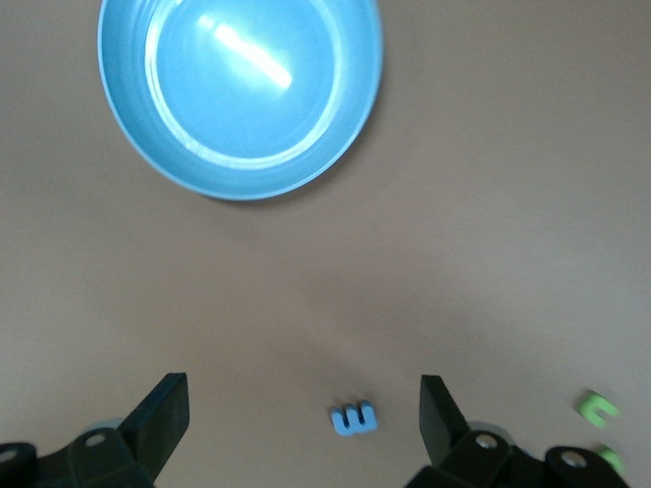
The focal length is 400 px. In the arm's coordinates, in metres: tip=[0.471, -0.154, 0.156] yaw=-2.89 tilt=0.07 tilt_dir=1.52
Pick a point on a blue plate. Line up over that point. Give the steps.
Blue plate: pixel (240, 96)
Spot straight below the gripper: (320, 291)
Gap right in the image ≈ -0.057 m
Gap up in the image ≈ 0.156 m
Image right, in the arm's axes = (cos(yaw), sin(yaw)) = (cos(-2.89), sin(-2.89)) = (-0.969, -0.249)
Image up, in the arm's axes = (-sin(yaw), cos(yaw)) = (0.249, -0.969)
Move = gap right * image right + gap up * image up = -0.057 * (-0.969, -0.249) + 0.156 * (0.249, -0.969) = (0.094, -0.137) m
New position = tip + move = (0.471, -0.154) + (0.094, -0.137) = (0.565, -0.291) m
Length of the move = sqrt(0.094^2 + (-0.137)^2) = 0.166 m
Already lined up (within 0.02 m)? 0.166 >= 0.02, so no
